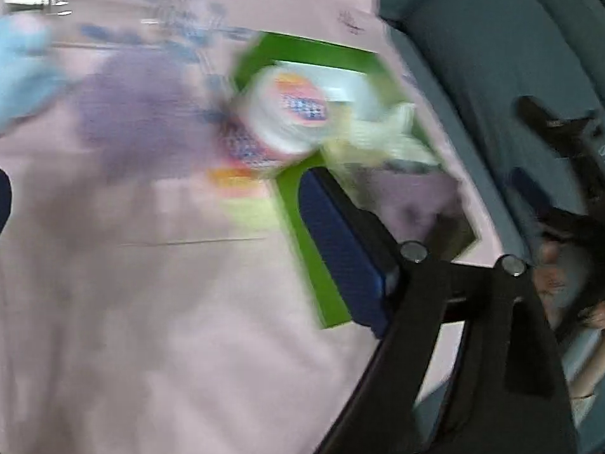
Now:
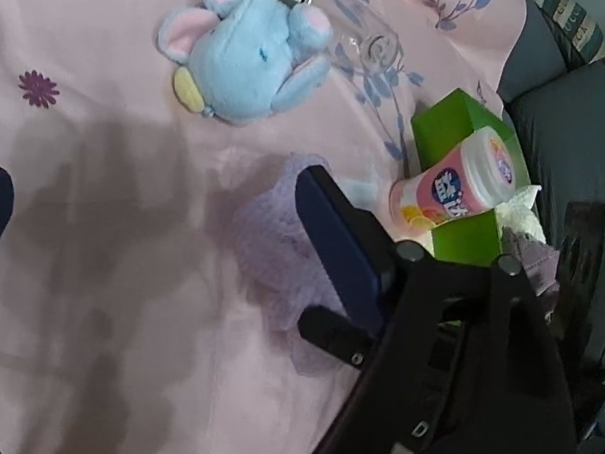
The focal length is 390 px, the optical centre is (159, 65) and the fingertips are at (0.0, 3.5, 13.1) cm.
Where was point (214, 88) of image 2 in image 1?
out of view
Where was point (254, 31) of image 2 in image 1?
out of view
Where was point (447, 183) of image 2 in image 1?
[234, 138]
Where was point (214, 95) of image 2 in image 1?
out of view
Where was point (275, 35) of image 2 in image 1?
out of view
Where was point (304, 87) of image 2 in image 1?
[35, 87]
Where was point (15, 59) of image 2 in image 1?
out of view
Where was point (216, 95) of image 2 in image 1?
out of view
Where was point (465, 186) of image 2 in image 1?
[255, 137]
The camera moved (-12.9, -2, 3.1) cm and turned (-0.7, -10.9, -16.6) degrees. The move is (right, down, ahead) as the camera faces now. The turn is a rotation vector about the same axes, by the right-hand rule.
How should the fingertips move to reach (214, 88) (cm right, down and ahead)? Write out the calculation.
Same point in image 1: out of view, so can't triangulate
Estimated depth ≈ 22.1 cm
Right of the camera = (x − centre x) × depth / focal length = (214 − 159) × 22.1 / 390 = 3.1 cm
Down from the camera = (y − centre y) × depth / focal length = (88 − 65) × 22.1 / 390 = 1.3 cm
Offset = (right, down, depth) − fingertips = (3.1, 1.3, 22.1) − (0.0, 3.5, 13.1) = (3.1, -2.2, 9.0) cm
Between the fingers? no
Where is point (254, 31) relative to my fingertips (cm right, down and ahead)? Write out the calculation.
Same point in image 1: out of view, so can't triangulate
Estimated depth ≈ 21.4 cm
Right of the camera ≈ 5.4 cm
Down from the camera ≈ -1.9 cm
Offset = (right, down, depth) − fingertips = (5.4, -1.9, 21.4) − (0.0, 3.5, 13.1) = (5.4, -5.4, 8.3) cm
Between the fingers? no
